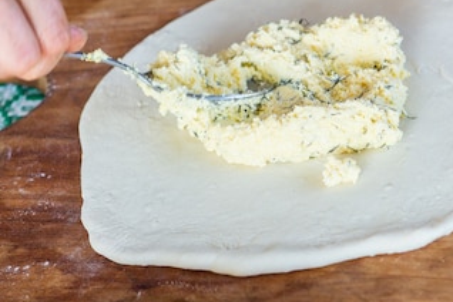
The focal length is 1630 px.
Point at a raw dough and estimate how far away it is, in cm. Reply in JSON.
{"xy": [289, 200], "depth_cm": 86.3}
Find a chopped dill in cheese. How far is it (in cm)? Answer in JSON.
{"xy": [301, 100], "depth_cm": 90.2}
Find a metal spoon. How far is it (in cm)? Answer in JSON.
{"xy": [160, 87], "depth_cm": 89.6}
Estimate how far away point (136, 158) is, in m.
0.912
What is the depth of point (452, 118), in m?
0.894
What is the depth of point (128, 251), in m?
0.853
